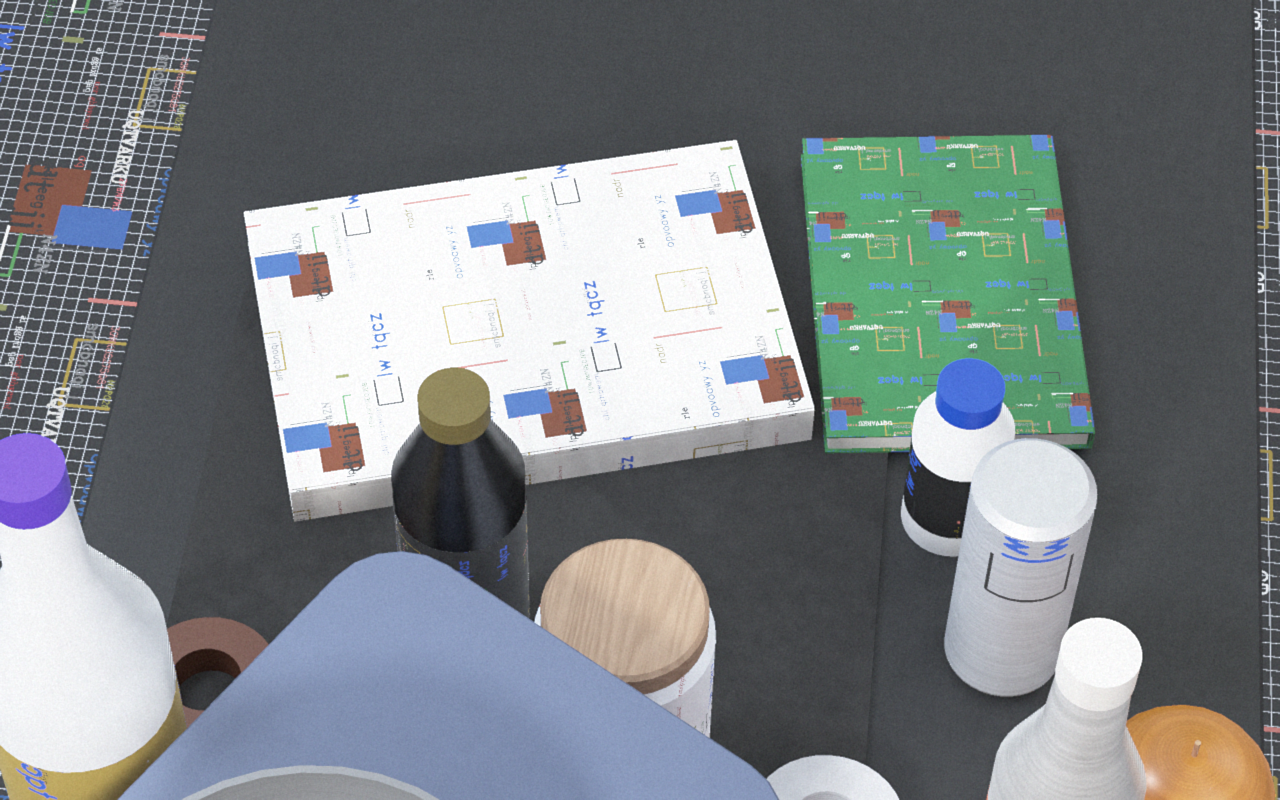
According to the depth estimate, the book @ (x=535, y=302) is 4.9 ft from the camera.
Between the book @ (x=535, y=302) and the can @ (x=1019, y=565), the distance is 1.0 ft.
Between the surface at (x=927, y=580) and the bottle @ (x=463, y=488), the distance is 0.9 ft.
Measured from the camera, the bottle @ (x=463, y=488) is 4.2 ft away.
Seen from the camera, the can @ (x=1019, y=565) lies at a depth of 4.3 ft.
